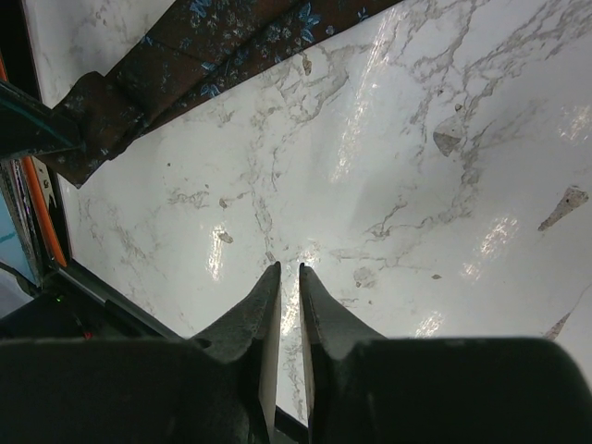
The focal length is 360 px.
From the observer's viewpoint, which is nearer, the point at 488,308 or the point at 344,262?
the point at 488,308

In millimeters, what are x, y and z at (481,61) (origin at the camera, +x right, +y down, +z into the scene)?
(66, -57, 126)

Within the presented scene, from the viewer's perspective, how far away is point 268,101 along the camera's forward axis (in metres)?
0.17

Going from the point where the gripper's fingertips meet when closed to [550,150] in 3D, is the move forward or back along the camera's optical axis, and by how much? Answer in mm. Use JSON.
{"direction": "back", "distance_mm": 21}

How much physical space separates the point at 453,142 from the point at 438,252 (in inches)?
2.04

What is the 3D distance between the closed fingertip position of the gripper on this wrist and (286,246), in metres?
0.06

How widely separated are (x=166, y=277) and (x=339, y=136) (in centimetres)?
19.5

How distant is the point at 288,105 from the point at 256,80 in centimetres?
2.0

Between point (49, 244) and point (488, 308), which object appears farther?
point (49, 244)

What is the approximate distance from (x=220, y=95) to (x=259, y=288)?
115 mm

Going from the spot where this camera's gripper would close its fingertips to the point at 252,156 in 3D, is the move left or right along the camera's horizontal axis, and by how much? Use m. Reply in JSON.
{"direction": "left", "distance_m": 0.020}

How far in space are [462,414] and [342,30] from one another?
0.14m

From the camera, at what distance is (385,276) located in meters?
0.19

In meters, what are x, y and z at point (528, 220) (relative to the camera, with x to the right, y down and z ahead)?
(0.093, -0.001, 0.142)

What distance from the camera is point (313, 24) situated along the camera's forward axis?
142 mm

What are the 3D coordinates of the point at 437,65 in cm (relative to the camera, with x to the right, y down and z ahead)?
(5.3, -5.9, 13.3)

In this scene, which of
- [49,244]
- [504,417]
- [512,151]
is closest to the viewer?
[504,417]

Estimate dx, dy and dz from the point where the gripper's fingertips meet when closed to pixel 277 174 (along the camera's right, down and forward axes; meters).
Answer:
(-0.007, -0.046, 0.042)

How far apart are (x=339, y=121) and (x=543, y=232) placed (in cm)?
9.5

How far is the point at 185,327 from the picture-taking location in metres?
0.31

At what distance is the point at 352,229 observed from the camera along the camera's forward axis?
0.18m

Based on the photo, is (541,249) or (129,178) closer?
(541,249)

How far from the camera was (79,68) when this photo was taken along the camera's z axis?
0.23 meters

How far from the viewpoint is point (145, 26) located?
189mm

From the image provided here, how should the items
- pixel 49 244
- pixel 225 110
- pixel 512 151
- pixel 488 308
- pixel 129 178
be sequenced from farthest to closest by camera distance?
pixel 49 244 → pixel 129 178 → pixel 225 110 → pixel 488 308 → pixel 512 151

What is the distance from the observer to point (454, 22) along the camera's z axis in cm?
12.5

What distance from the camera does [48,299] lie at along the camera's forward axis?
0.37 meters
